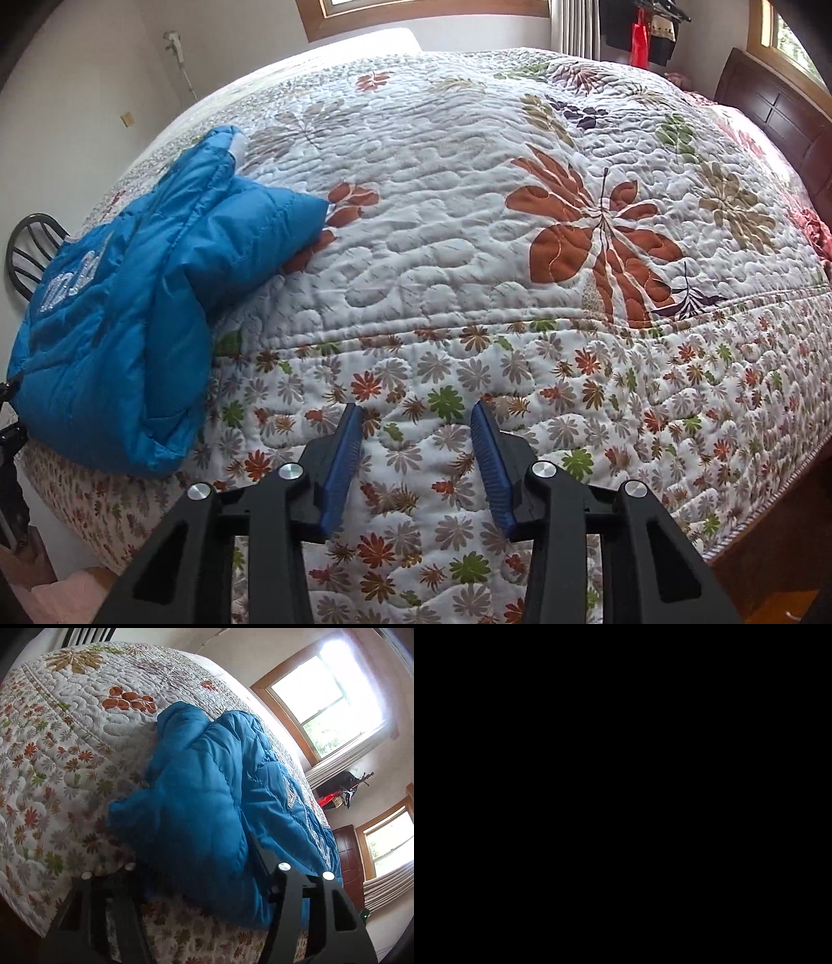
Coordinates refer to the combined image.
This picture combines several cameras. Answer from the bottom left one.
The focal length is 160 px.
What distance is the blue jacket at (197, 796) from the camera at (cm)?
~8.0 centimeters
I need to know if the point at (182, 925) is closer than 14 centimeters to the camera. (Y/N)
Y
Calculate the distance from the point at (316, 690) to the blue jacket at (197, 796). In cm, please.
~234.0 centimeters
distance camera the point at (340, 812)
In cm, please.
~211.5 centimeters
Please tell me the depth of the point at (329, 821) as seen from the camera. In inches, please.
~88.4 inches
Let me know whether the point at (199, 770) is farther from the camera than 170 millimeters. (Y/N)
N
